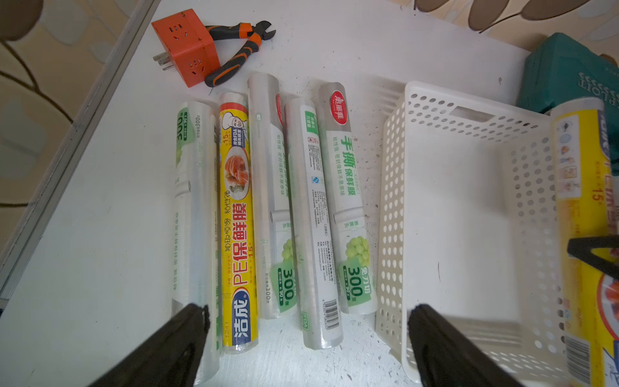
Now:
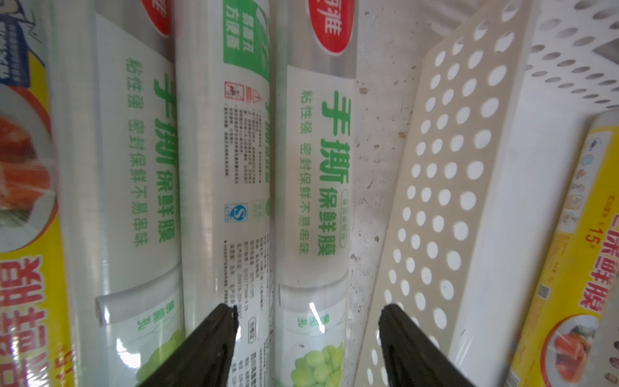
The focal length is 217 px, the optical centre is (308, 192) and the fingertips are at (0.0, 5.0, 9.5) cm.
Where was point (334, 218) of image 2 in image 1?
[352, 180]
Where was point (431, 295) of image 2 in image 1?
[398, 218]
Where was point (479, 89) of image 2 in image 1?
[400, 130]
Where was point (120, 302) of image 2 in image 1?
[277, 214]
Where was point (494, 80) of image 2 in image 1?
[402, 125]
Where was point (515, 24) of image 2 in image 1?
[404, 107]
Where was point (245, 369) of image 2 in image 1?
[325, 246]
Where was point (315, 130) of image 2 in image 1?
[339, 149]
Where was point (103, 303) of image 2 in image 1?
[272, 213]
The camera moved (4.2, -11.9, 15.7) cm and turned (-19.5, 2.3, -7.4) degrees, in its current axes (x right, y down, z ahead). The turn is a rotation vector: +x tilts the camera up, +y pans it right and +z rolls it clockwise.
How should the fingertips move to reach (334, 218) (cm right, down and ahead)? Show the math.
In image 1: (352, 180)
Lens distortion: small
Without the rotation = (352, 180) rotated by (19.5, -2.3, 7.4) degrees = (352, 108)
Shift in y = 108 - 218 = -110 px
Pixels from centre = 108 - 192 = -84 px
Depth = (focal length × move down - pixels from centre × move ahead) / shift = (217 × (-11.9) - (-84) × 15.7) / (-110) = (-2582.3 - (-1318.8)) / (-110) = -1263.5 / (-110) = 11.5 cm
Right of the camera = (x - centre x) × depth / focal length = (334 - 308) × 11.5 / 217 = 1.4 cm
Down from the camera = (y - centre y) × depth / focal length = (218 - 192) × 11.5 / 217 = 1.4 cm
Offset = (right, down, depth) - fingertips = (1.4, 1.4, 11.5) - (0.0, 5.0, 9.5) = (1.4, -3.6, 2.0) cm
Would the fingertips close on that exact spot? no
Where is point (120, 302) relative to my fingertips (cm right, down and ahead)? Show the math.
In image 1: (277, 214)
Lens distortion: small
Without the rotation = (277, 214) rotated by (19.5, -2.3, 7.4) degrees = (269, 134)
Shift in y = 134 - 302 = -168 px
Pixels from centre = 134 - 192 = -58 px
Depth = (focal length × move down - pixels from centre × move ahead) / shift = (217 × (-11.9) - (-58) × 15.7) / (-168) = (-2582.3 - (-910.6)) / (-168) = -1671.7 / (-168) = 10.0 cm
Right of the camera ≈ -8.8 cm
Down from the camera ≈ 4.7 cm
Offset = (right, down, depth) - fingertips = (-8.8, 4.7, 10.0) - (0.0, 5.0, 9.5) = (-8.8, -0.3, 0.5) cm
Would the fingertips close on that exact spot? no
